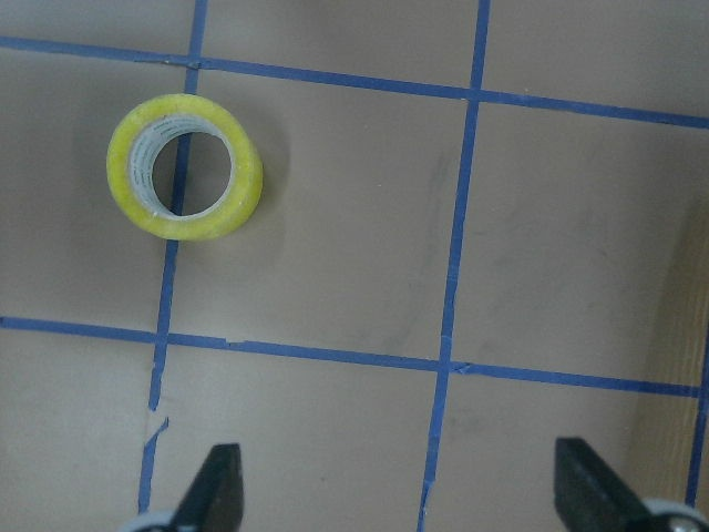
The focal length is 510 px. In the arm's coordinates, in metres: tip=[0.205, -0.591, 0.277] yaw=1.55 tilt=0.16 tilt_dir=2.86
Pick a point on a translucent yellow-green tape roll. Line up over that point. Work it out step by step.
Translucent yellow-green tape roll: at (166, 116)
Where the gripper would land: (361, 351)
Gap right in the picture: about -0.145 m
Gap up in the picture: about 0.186 m
Picture right, in the arm's axes = (cos(yaw), sin(yaw)) = (cos(1.55), sin(1.55)) = (0.021, 1.000)
Picture up, in the arm's axes = (-sin(yaw), cos(yaw)) = (-1.000, 0.021)
Move = gap right * picture right + gap up * picture up = -0.145 * (0.021, 1.000) + 0.186 * (-1.000, 0.021) = (-0.189, -0.141) m
Target = tip + move = (0.205, -0.591) + (-0.189, -0.141) = (0.016, -0.732) m
Distance to move = sqrt((-0.189)^2 + (-0.141)^2) = 0.236 m
Lined up already (within 0.02 m)? 0.236 >= 0.02, so no
